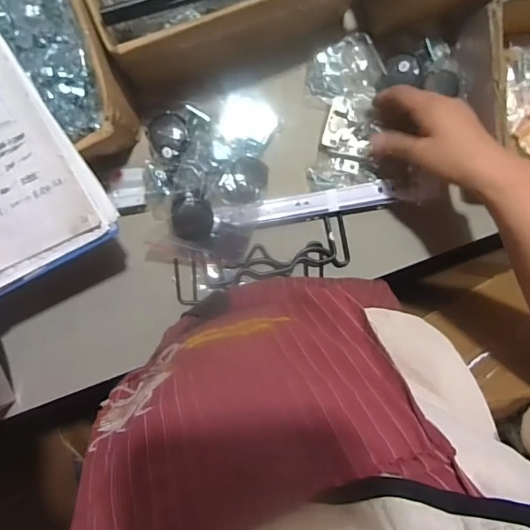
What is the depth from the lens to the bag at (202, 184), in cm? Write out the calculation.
Opposite edges: (229, 95), (229, 263)
Real size parallel to the image plane ≈ 17.9 cm
Size in pixels = 263 - 95 = 168 px
Focal length ≈ 460 px
Depth = focal length · real size / size in pixels = 460 · 17.9 / 168 = 49.0 cm
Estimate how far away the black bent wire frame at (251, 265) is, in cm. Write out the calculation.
Opposite edges: (175, 289), (347, 240)
Real size parallel to the image plane ≈ 20.6 cm
Size in pixels = √((347 - 175)² + (289 - 240)²) = 179 px
Depth = focal length · real size / size in pixels = 460 · 20.6 / 179 = 52.9 cm
